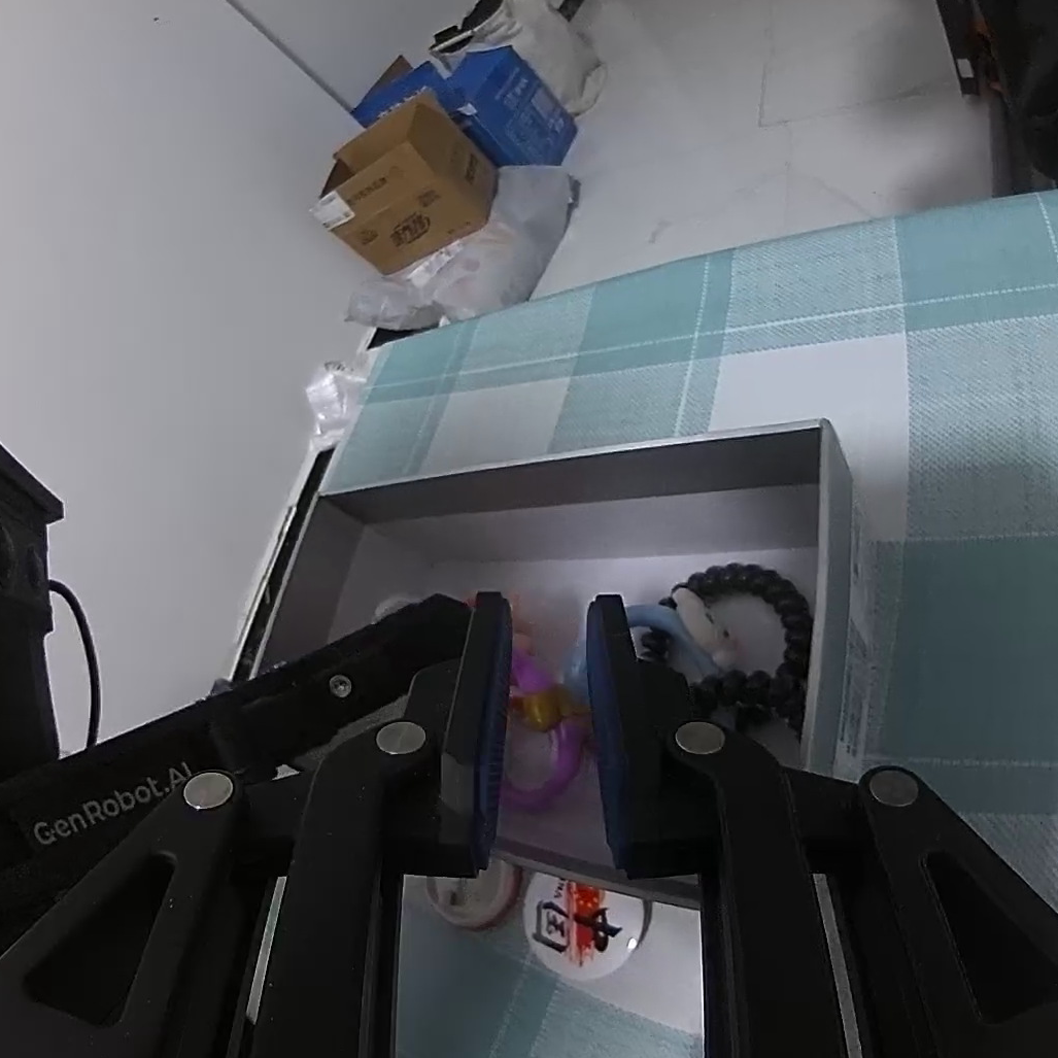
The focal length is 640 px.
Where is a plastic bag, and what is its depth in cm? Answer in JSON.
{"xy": [486, 270], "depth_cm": 101.7}
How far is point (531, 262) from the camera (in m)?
1.071
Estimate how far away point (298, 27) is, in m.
1.056
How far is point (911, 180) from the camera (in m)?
0.721
